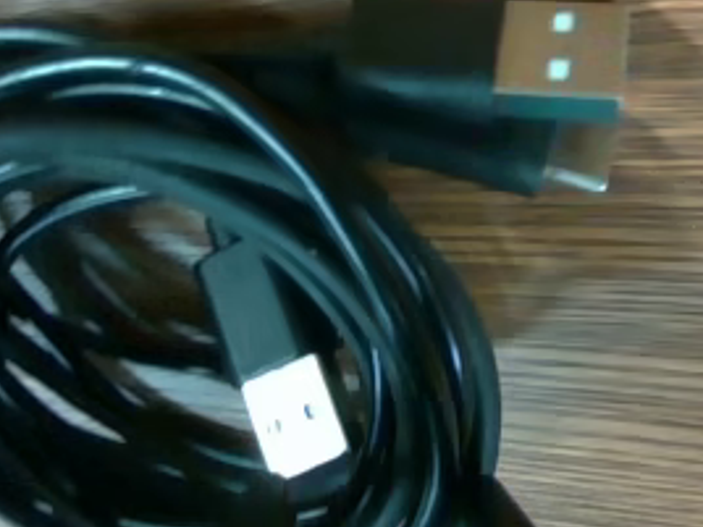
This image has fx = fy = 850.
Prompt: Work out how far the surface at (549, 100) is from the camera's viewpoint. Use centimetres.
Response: 8.4 cm

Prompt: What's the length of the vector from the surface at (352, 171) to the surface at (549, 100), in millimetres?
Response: 22 mm

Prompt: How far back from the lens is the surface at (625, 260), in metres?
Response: 0.104 m

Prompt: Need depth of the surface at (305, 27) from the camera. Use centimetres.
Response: 10.0 cm

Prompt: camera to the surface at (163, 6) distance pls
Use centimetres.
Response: 10.4 cm

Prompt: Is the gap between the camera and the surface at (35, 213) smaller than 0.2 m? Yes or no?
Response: yes

